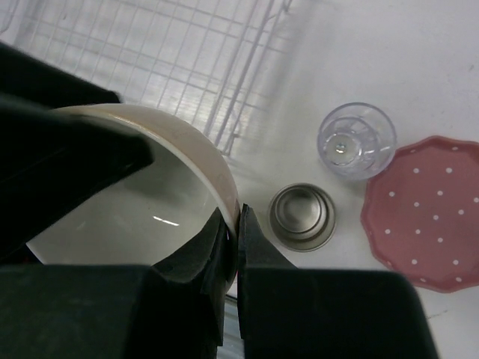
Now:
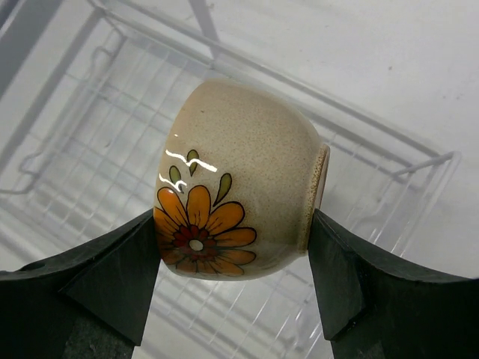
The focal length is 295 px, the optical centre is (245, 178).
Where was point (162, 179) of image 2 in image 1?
moved
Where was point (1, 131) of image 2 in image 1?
out of view
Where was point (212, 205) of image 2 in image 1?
out of view
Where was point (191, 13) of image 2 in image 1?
out of view
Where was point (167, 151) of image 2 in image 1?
moved
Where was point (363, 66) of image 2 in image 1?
out of view
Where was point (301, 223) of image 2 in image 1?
moved
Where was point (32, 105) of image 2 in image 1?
out of view
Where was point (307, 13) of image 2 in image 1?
out of view
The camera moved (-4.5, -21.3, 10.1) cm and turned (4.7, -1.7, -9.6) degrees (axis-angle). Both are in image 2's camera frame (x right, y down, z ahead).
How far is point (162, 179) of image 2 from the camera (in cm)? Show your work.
Match in image 1: it moved, so can't triangulate
Estimated depth ~ 12.1 cm
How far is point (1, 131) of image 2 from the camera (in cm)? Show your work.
Match in image 1: out of view, so can't triangulate
Estimated depth ~ 41.0 cm
